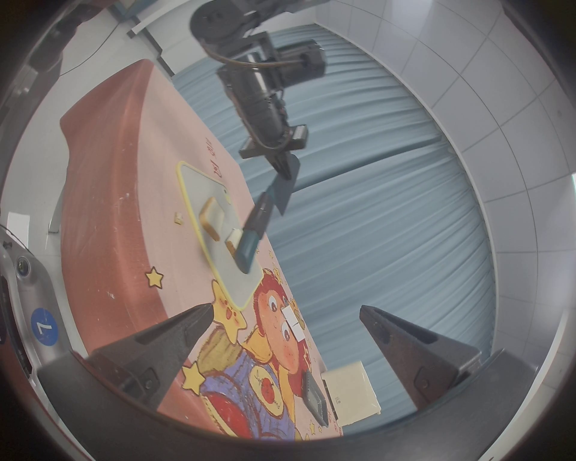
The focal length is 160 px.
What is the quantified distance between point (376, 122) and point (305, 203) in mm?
1065

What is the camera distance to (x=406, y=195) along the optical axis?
3.639 ft

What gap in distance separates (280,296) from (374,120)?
1651 mm

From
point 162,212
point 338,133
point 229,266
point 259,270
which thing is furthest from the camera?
point 338,133

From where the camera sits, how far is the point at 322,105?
47.93 inches

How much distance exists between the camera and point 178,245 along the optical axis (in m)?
0.156

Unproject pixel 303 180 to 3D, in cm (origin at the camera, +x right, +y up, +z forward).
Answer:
(12.1, 37.9, 116.6)

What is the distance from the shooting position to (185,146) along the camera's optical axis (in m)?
0.252

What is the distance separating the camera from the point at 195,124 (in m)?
0.331

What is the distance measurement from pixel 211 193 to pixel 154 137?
146 millimetres

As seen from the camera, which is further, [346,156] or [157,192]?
[346,156]

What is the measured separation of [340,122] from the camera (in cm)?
118.7

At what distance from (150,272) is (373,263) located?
4.149ft

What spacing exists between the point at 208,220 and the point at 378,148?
1465 mm

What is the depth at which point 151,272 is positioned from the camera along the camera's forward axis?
0.352 ft

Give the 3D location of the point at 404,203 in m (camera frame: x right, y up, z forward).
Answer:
(0.976, 0.222, 1.105)

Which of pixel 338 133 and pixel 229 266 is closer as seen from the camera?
pixel 229 266

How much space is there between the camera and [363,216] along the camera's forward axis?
44.56 inches

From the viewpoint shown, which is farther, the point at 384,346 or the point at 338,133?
the point at 338,133

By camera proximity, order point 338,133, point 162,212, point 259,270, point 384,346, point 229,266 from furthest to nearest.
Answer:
point 338,133 > point 259,270 > point 229,266 > point 162,212 > point 384,346

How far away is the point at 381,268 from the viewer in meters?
1.074

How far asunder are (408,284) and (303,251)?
917 millimetres

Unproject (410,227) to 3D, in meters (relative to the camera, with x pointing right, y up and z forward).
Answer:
(1.008, 0.016, 1.082)
